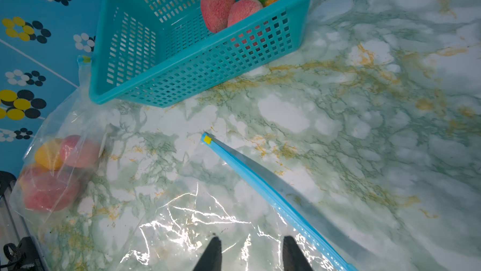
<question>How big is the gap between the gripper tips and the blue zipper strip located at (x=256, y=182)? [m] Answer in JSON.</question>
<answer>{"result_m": 0.145}</answer>
